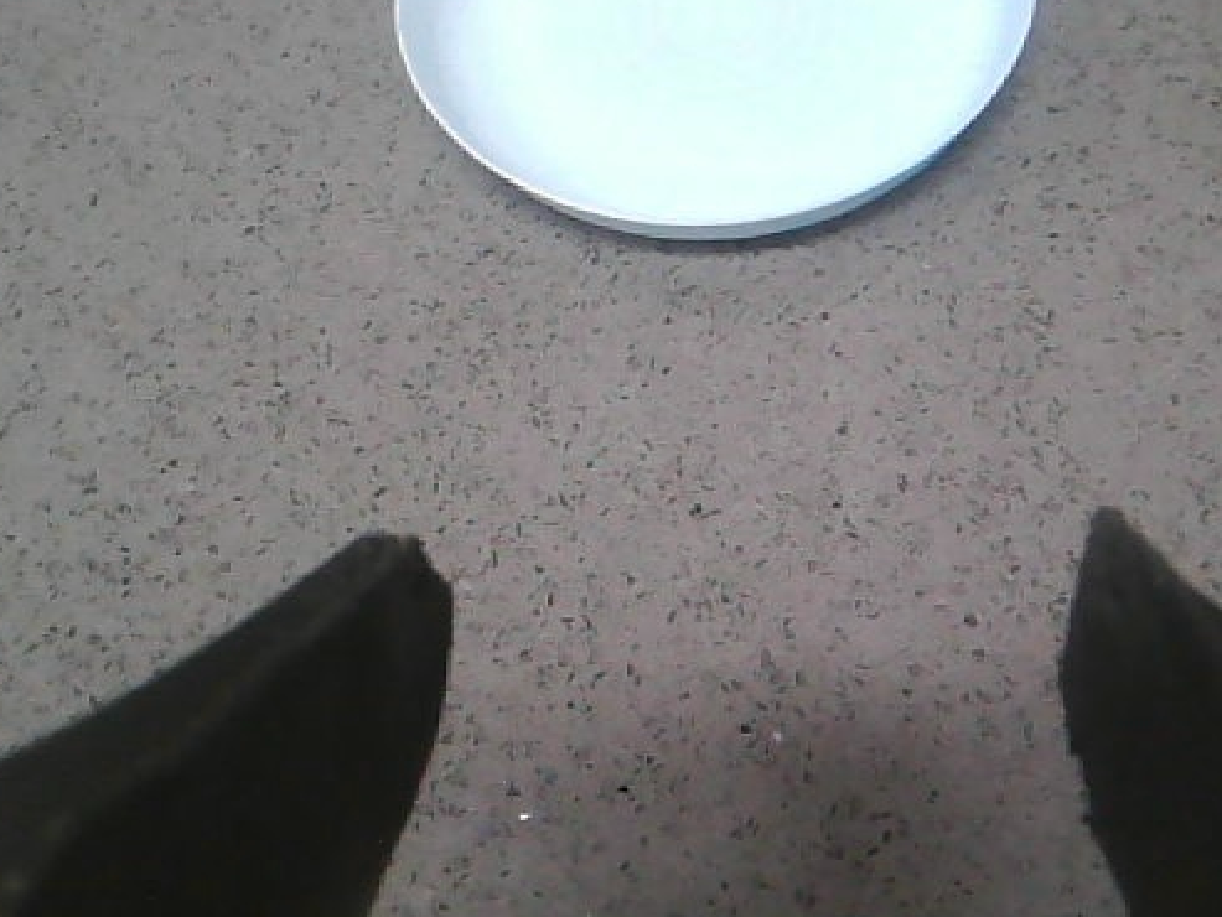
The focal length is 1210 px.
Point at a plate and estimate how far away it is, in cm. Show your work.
Position in the image: (692, 21)
Opposite edges: (397, 23), (1029, 23)
Apparent size = 1029 - 397 = 632 px
Physical size ~ 18.0 cm
Depth = focal length * physical size / apparent size = 1210 * 18.0 / 632 = 34.5 cm
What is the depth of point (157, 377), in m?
0.320
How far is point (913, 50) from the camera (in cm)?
35.8
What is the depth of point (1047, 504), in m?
0.286
